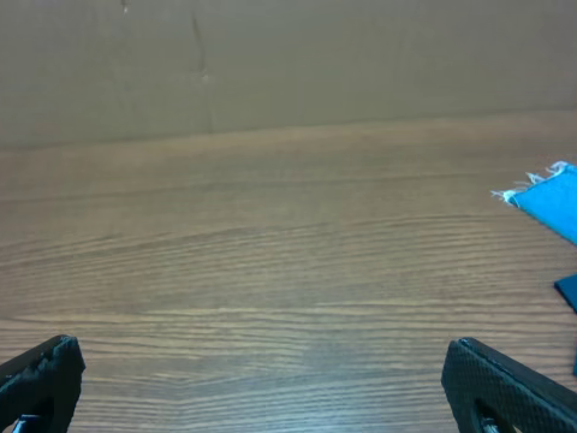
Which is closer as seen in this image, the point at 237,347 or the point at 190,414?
the point at 190,414

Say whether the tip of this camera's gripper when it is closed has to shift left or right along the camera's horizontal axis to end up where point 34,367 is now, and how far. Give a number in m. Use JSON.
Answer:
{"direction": "left", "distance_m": 0.044}

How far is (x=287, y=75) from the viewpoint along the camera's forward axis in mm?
624

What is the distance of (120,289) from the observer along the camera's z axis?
1.354 ft

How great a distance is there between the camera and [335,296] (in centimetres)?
39.6

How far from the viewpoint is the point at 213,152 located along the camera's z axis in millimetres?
626

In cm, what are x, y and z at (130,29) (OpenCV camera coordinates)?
(-23.8, -28.1, 56.7)

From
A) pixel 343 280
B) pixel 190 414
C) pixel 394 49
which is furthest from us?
pixel 394 49

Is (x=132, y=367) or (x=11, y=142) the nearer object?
(x=132, y=367)

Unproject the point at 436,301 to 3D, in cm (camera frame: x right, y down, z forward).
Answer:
(14.3, 8.2, 38.7)

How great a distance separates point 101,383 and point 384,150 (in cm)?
47.9

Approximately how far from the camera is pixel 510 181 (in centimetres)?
53.0

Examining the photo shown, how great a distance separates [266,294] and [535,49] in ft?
1.868

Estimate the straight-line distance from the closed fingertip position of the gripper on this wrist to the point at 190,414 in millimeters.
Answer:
260

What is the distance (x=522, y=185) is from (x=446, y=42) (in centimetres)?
24.9

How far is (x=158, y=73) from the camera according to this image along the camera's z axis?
610 millimetres

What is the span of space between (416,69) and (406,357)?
1.537ft

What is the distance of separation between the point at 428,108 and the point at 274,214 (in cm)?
35.5

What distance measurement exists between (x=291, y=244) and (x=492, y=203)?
0.255 m

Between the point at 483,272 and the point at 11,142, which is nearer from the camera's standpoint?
the point at 483,272

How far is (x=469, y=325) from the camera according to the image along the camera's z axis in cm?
36.6

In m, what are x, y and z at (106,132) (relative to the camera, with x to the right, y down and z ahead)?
(-0.323, -0.148, 0.668)

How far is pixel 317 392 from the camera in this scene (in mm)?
321

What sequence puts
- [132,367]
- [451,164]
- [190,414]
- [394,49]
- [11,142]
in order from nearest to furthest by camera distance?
[190,414] < [132,367] < [451,164] < [394,49] < [11,142]

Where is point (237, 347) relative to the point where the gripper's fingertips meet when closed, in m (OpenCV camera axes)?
(-0.041, 0.085, 0.261)

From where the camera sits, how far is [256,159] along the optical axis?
0.603 m

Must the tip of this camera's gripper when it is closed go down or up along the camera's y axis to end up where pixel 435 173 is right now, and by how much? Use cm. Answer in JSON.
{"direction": "up", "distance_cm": 9.3}
